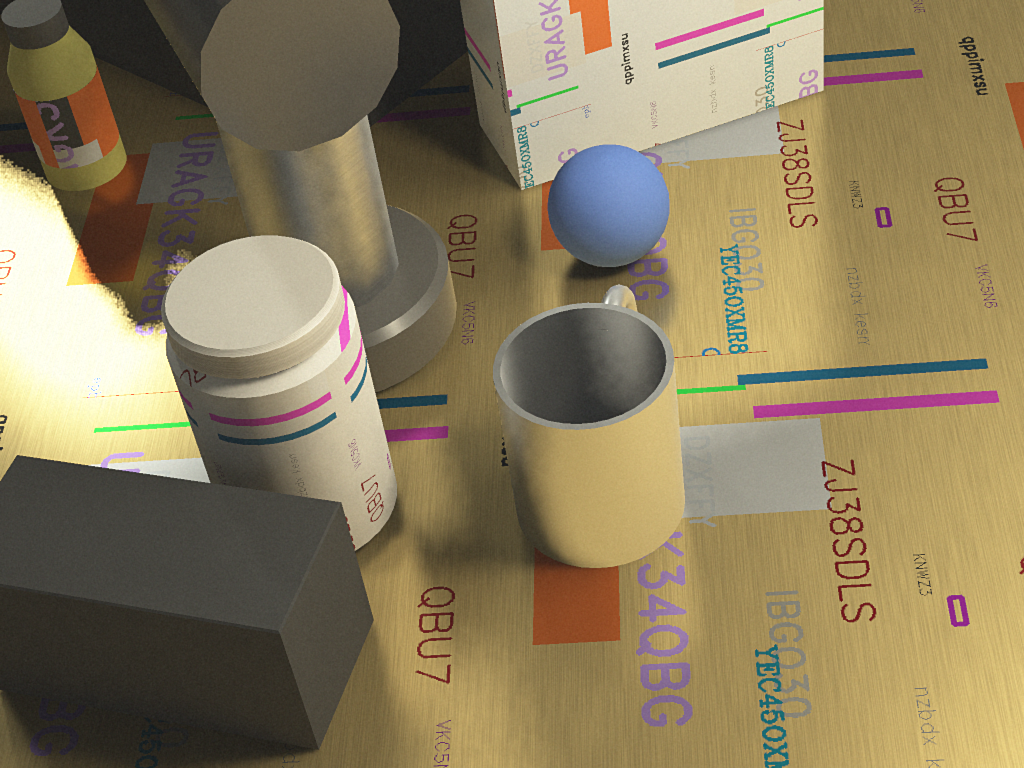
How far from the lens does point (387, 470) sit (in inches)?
29.32

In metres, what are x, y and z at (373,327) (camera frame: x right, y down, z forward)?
(-0.061, -0.025, 0.794)

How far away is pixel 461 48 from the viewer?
99.5 cm

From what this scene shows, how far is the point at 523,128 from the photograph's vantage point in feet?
2.892

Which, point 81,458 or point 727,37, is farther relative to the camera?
point 727,37

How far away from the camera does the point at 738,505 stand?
0.743m

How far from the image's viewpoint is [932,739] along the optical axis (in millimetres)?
653

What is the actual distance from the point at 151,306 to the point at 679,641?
1.075ft

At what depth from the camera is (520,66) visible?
2.813 ft

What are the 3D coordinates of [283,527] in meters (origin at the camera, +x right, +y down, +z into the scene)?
(-0.084, 0.053, 0.666)

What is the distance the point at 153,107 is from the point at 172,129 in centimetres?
2.6

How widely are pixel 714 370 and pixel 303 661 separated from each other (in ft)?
0.798

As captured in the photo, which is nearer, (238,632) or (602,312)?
(238,632)

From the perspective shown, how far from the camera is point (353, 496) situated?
724 millimetres

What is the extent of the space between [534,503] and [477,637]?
5.7 cm

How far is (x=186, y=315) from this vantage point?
2.222 feet

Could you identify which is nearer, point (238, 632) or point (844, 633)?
point (238, 632)

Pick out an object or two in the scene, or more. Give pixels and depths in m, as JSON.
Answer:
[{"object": "jar", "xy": [279, 377], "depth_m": 0.671}, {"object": "bottle", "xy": [61, 97], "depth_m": 0.910}]
